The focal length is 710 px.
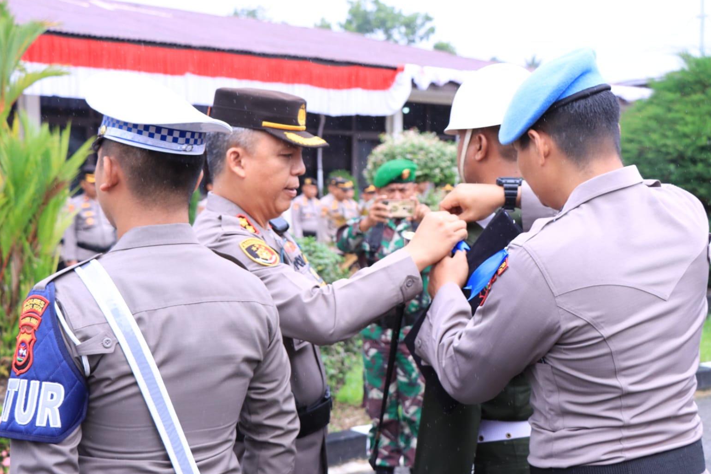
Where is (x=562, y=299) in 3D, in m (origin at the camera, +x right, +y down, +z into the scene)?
(0.46, 0.14, 1.56)

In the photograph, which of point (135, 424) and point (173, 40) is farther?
point (173, 40)

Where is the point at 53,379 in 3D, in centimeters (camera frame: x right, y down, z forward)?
(-60, 28, 141)

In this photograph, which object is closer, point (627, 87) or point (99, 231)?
point (99, 231)

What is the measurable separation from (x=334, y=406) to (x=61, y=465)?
14.2ft

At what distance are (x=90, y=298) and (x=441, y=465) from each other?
1128mm

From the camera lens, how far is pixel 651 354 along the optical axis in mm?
1585

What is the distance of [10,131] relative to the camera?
17.6ft

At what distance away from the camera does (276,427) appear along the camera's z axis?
1.85 metres

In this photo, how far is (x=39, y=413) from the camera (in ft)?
4.61

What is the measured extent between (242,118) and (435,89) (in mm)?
12845

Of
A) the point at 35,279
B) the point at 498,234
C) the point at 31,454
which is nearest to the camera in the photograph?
the point at 31,454

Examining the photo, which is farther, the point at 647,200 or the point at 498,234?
the point at 498,234

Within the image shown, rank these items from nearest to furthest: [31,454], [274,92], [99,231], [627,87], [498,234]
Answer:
[31,454]
[498,234]
[274,92]
[99,231]
[627,87]

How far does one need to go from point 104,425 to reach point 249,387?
0.38 m

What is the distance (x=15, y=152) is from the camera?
5.02 meters

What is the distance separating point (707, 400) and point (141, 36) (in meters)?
8.63

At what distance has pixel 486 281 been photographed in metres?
1.97

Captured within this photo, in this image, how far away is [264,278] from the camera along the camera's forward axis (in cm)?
216

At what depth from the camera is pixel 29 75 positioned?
548 centimetres

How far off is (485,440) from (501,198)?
2.48 ft

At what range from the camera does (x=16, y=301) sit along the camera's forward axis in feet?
17.9

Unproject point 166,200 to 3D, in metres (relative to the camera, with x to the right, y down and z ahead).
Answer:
(-0.44, -0.09, 1.65)
